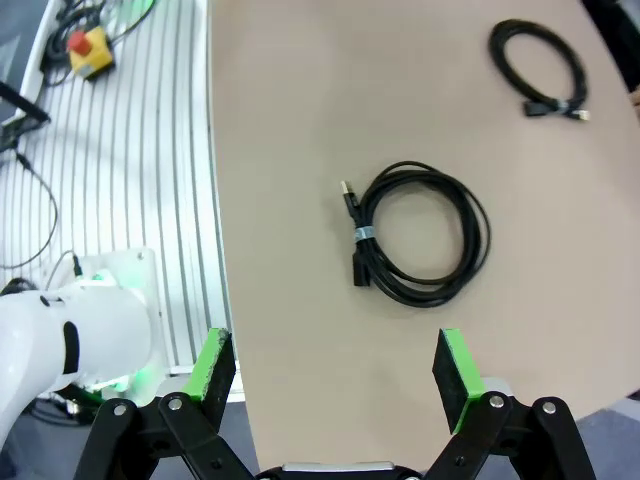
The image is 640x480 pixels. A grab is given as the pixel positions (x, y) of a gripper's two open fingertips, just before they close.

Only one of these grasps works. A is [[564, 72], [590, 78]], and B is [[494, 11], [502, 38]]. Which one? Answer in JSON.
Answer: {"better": "A", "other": "finger_hits_object"}

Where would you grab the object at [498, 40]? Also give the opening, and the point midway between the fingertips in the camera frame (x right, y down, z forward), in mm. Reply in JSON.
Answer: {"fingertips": [[566, 89], [593, 118]], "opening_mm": 54, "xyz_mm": [341, -188, 360]}

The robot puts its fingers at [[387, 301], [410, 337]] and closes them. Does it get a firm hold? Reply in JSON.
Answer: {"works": false, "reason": "finger_hits_object"}

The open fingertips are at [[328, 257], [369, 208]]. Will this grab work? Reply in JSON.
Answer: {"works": false, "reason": "finger_hits_object"}

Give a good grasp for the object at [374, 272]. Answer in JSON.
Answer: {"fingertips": [[443, 264], [464, 299]]}

